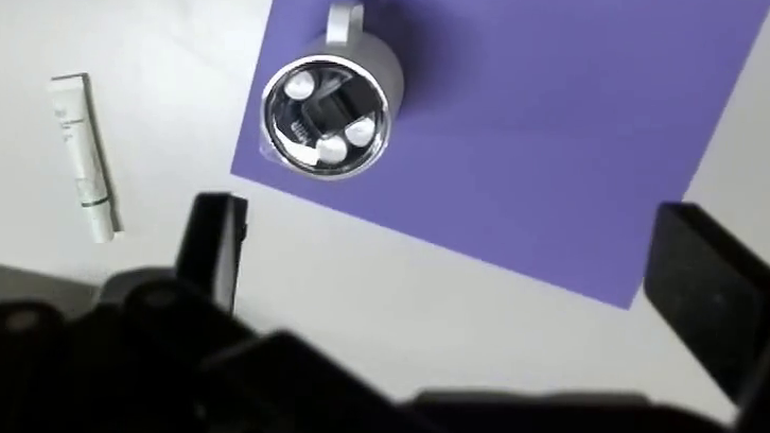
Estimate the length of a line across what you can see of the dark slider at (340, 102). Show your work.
True size ≈ 4.9 cm
Opposite edges: (308, 122), (371, 85)
Size in pixels = sqrt((371 - 308)^2 + (122 - 85)^2) = 73 px
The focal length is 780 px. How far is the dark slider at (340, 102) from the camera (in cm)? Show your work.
Depth = focal length * true size / size in pixels = 780 * 4.9 / 73 = 52.4 cm
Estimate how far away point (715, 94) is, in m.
0.54
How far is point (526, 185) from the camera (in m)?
0.59
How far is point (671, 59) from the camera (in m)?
0.54
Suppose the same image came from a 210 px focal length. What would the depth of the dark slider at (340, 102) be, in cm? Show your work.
Depth = focal length * true size / size in pixels = 210 * 4.9 / 73 = 14.1 cm
